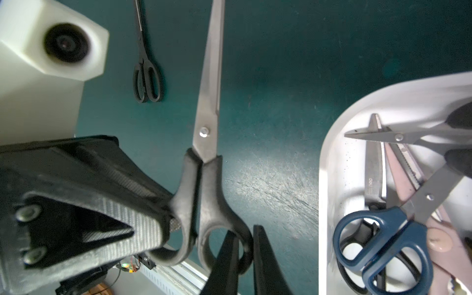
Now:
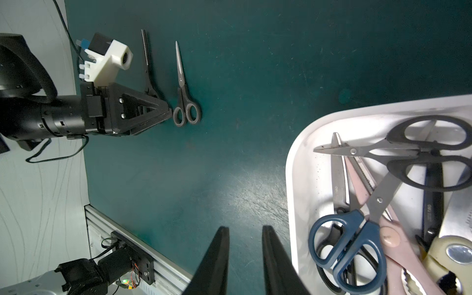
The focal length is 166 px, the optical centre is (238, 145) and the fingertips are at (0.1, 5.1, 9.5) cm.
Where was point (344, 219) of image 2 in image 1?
[380, 217]
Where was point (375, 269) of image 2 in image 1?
[415, 274]
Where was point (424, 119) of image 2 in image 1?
out of view
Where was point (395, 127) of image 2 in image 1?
[460, 107]
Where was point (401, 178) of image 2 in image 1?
[466, 172]
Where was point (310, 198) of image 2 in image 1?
[335, 190]
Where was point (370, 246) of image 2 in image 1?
[413, 250]
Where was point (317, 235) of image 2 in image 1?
[342, 232]
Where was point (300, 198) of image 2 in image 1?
[331, 191]
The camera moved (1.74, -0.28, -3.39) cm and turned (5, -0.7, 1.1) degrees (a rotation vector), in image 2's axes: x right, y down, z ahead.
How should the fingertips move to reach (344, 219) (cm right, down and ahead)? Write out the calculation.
Match in image 1: (380, 217)
Lens distortion: small
Corrected for the turn = (380, 217) rotated by (-5, 0.7, -1.1) degrees = (391, 233)
Parallax in x = 391 - 344 = 47 px
Pixels from centre = 391 - 238 = 153 px
Depth = (focal length × move right - pixels from centre × move ahead) / parallax = (166 × 1.74 - 153 × (-3.39)) / 47 = (288.84 - (-518.67)) / 47 = 807.51 / 47 = 17.2 cm
Right of the camera ≈ 11.0 cm
Down from the camera ≈ 7.2 cm
From the fingertips = (right, down, depth) - fingertips = (11.0, 7.2, 17.2) - (0.1, 5.1, 9.5) = (10.9, 2.1, 7.7) cm
Between the fingers? no
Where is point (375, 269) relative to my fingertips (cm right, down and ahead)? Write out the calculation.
Match in image 1: (415, 274)
Lens distortion: small
Corrected for the turn = (415, 274) rotated by (-5, 0.7, -1.1) degrees = (436, 297)
Parallax in x = 436 - 375 = 61 px
Pixels from centre = 436 - 238 = 198 px
Depth = (focal length × move right - pixels from centre × move ahead) / parallax = (166 × 1.74 - 198 × (-3.39)) / 61 = (288.84 - (-671.22)) / 61 = 960.06 / 61 = 15.7 cm
Right of the camera ≈ 13.0 cm
Down from the camera ≈ 11.0 cm
From the fingertips = (right, down, depth) - fingertips = (13.0, 11.0, 15.7) - (0.1, 5.1, 9.5) = (12.9, 5.9, 6.2) cm
Between the fingers? no
